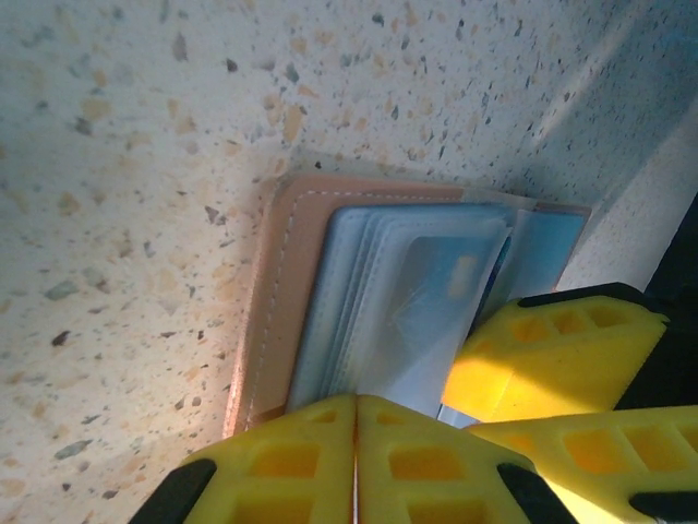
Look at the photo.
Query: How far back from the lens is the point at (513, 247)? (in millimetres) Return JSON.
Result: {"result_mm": 139}
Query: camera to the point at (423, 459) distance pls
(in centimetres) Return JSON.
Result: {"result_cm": 7.0}
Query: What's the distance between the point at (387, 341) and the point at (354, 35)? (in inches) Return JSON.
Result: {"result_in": 2.4}
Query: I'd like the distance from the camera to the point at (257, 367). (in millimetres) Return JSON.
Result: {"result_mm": 78}
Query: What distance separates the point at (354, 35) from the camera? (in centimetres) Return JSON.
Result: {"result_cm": 6.8}
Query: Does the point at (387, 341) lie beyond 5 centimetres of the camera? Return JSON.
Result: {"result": true}
